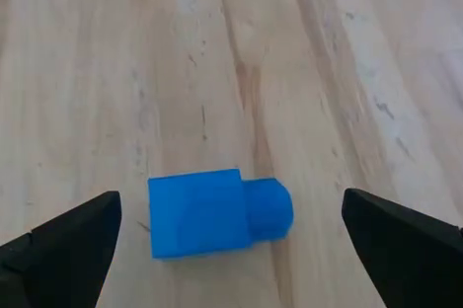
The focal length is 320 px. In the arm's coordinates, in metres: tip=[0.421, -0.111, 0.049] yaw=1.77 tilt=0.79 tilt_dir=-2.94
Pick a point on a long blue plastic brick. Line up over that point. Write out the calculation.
Long blue plastic brick: pixel (218, 211)
Where the gripper would land: (225, 215)
Gap right in the picture ~ -0.003 m
Gap up in the picture ~ 0.002 m
Picture right, in the arm's axes = (cos(yaw), sin(yaw)) = (cos(1.77), sin(1.77)) = (-0.198, 0.980)
Picture up, in the arm's axes = (-sin(yaw), cos(yaw)) = (-0.980, -0.198)
Move = gap right * picture right + gap up * picture up = -0.003 * (-0.198, 0.980) + 0.002 * (-0.980, -0.198) = (-0.001, -0.003) m
Goal = tip + move = (0.421, -0.111) + (-0.001, -0.003) = (0.420, -0.114) m
Distance to move = sqrt((-0.001)**2 + (-0.003)**2) = 0.003 m
Lined up to begin with (within 0.02 m)? 0.003 < 0.02, so yes
